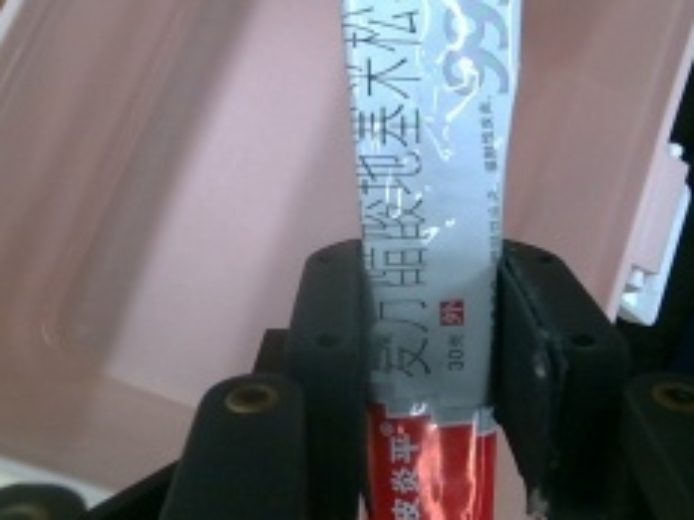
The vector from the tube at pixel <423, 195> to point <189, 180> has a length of 7.6 inches.
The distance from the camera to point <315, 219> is 10.9 inches.
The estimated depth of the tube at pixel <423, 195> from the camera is 3.6 inches.
